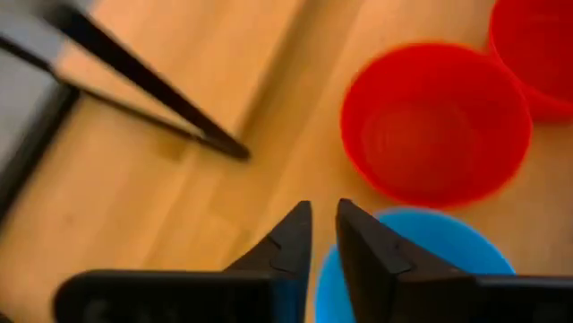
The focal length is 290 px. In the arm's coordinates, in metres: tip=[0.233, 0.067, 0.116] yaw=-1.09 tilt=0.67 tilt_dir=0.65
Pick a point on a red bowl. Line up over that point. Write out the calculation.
Red bowl: pixel (436, 120)
Going straight down, the gripper lands at: (324, 237)
Offset right in the picture ~ 0.099 m
Offset up in the picture ~ 0.094 m
Picture right, in the arm's axes = (cos(yaw), sin(yaw)) = (cos(-1.09), sin(-1.09)) = (0.462, -0.887)
Picture up, in the arm's axes = (-sin(yaw), cos(yaw)) = (0.887, 0.462)
Move = offset right * picture right + offset up * picture up = 0.099 * (0.462, -0.887) + 0.094 * (0.887, 0.462) = (0.129, -0.044) m
Goal = tip + move = (0.233, 0.067) + (0.129, -0.044) = (0.362, 0.023) m
Length of the move = sqrt(0.129**2 + (-0.044)**2) = 0.136 m
Lined up to begin with (within 0.02 m)? 0.136 >= 0.02, so no
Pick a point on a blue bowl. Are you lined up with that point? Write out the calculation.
Blue bowl: pixel (448, 238)
Going straight down, the gripper lands at: (324, 237)
Offset right in the picture ~ 0.083 m
Offset up in the picture ~ -0.004 m
Picture right, in the arm's axes = (cos(yaw), sin(yaw)) = (cos(-1.09), sin(-1.09)) = (0.462, -0.887)
Picture up, in the arm's axes = (-sin(yaw), cos(yaw)) = (0.887, 0.462)
Move = offset right * picture right + offset up * picture up = 0.083 * (0.462, -0.887) + (-0.004) * (0.887, 0.462) = (0.035, -0.075) m
Goal = tip + move = (0.233, 0.067) + (0.035, -0.075) = (0.268, -0.008) m
Length of the move = sqrt(0.035**2 + (-0.075)**2) = 0.083 m
Lined up (within 0.02 m)? 0.083 >= 0.02, so no
